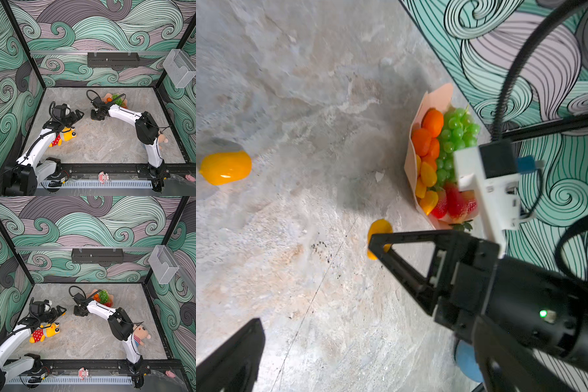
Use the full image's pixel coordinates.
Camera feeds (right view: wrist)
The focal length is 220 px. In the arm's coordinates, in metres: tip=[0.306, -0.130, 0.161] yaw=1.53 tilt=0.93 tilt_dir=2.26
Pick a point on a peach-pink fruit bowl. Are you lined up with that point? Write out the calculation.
Peach-pink fruit bowl: pixel (437, 95)
Spot straight below the gripper: (248, 273)
Gap right in the image ≈ 0.259 m
Gap up in the image ≈ 0.242 m
Image right, in the arm's axes = (cos(yaw), sin(yaw)) = (cos(1.53), sin(1.53)) = (0.041, 0.999)
Image up, in the arm's axes = (-sin(yaw), cos(yaw)) = (-0.999, 0.041)
Move = gap right · image right + gap up · image up = 0.259 · (0.041, 0.999) + 0.242 · (-0.999, 0.041) = (-0.231, 0.269) m
New position = tip + move = (0.306, -0.130) + (-0.231, 0.269) = (0.075, 0.139) m
Distance to move = √((-0.231)² + 0.269²) = 0.355 m
Lined up (within 0.02 m)? 0.355 ≥ 0.02, so no
